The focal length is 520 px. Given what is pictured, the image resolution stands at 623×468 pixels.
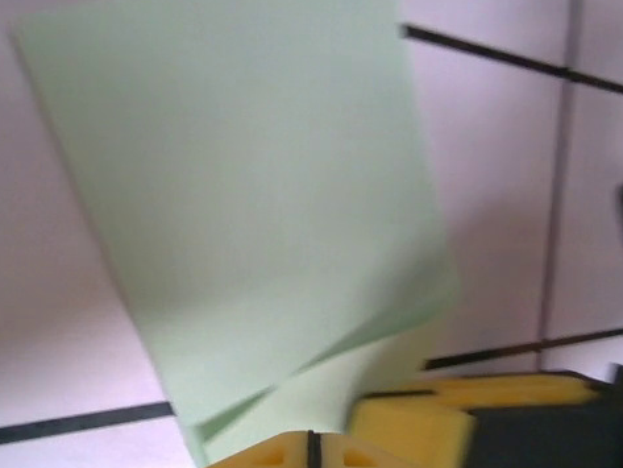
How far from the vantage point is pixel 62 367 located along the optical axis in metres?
0.110

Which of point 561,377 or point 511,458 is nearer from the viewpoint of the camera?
point 511,458

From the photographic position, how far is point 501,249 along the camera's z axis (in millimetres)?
181

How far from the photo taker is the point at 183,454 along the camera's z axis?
126mm

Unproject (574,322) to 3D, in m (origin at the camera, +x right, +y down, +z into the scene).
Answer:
(0.106, 0.036, 0.208)

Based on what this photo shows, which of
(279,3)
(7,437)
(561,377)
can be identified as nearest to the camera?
(7,437)

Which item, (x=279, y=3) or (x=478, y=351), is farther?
(x=478, y=351)

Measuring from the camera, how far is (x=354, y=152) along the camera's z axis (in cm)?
14.6

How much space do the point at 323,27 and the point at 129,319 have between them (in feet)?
0.287

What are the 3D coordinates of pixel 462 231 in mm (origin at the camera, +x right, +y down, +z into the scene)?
(49, -1, 170)

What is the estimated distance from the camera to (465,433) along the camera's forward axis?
0.119m

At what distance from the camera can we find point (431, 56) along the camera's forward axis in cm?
15.7

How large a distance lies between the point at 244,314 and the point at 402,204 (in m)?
0.058

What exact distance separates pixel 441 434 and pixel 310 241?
5.8 centimetres

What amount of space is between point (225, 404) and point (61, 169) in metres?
0.068

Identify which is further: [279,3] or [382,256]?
[382,256]

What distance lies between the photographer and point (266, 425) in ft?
0.451

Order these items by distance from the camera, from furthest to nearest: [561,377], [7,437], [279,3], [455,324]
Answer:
[455,324]
[561,377]
[279,3]
[7,437]

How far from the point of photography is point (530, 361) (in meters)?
0.195

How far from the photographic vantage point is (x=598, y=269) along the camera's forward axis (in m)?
0.213

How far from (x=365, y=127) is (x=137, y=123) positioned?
0.062 metres

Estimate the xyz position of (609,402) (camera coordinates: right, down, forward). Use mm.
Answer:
(70, 39, 119)

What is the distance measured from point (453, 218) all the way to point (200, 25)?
9.4 cm
